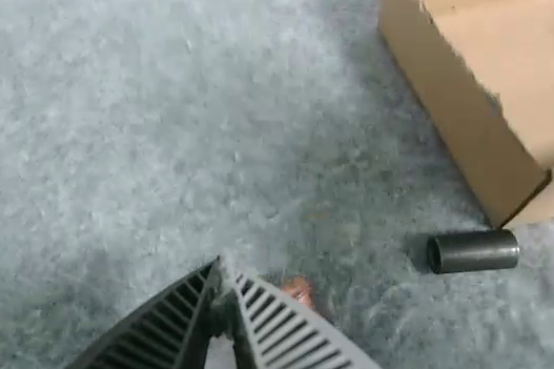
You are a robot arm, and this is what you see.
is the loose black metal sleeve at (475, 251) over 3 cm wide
No.
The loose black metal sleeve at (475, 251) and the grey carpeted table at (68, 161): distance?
20.5 cm.
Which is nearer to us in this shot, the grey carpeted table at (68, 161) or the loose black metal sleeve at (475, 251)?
The loose black metal sleeve.
